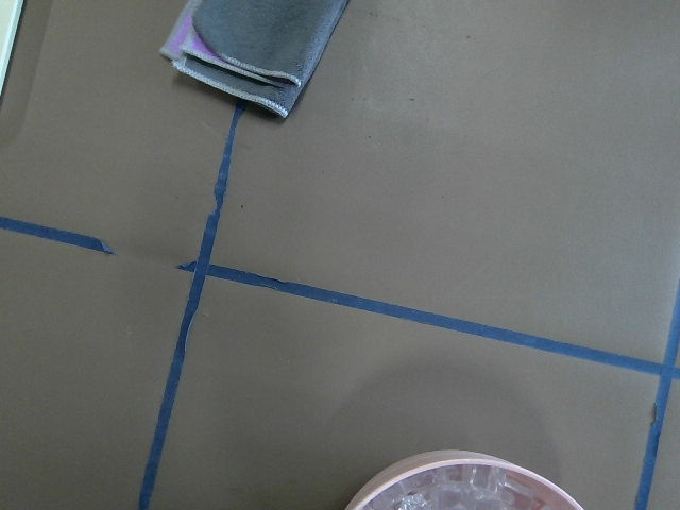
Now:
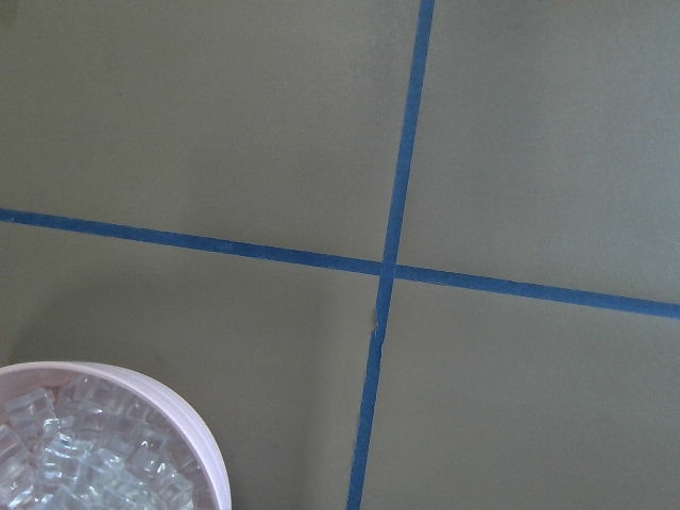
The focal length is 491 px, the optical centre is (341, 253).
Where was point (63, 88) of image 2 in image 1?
[389, 186]
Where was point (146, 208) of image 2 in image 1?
[460, 301]
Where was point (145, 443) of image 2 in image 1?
out of view
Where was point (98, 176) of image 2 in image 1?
[417, 269]
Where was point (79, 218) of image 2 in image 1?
[397, 304]
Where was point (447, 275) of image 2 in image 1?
out of view
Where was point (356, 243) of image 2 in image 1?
[642, 346]
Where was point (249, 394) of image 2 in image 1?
[543, 473]
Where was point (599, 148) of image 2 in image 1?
out of view
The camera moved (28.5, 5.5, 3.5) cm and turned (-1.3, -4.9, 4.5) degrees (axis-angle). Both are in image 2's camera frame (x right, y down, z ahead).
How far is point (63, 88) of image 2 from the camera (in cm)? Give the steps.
Match in image 1: (389, 186)
Lens distortion: small
With the camera's turn undone = (389, 186) rotated by (1.3, 4.9, -4.5) degrees = (426, 168)
Parallax in x = 426 − 63 = 363 px
Pixels from centre = 426 − 341 = 85 px
Depth = (focal length × move right − pixels from centre × move ahead) / parallax = (491 × 28.5 − 85 × 3.5) / 363 = (13993.5 − 297.5) / 363 = 13696 / 363 = 37.7 cm
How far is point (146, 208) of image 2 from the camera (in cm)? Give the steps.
Match in image 1: (460, 301)
Lens distortion: small
With the camera's turn undone = (460, 301) rotated by (1.3, 4.9, -4.5) degrees = (508, 279)
Parallax in x = 508 − 146 = 362 px
Pixels from centre = 508 − 341 = 167 px
Depth = (focal length × move right − pixels from centre × move ahead) / parallax = (491 × 28.5 − 167 × 3.5) / 362 = (13993.5 − 584.5) / 362 = 13409 / 362 = 37.0 cm
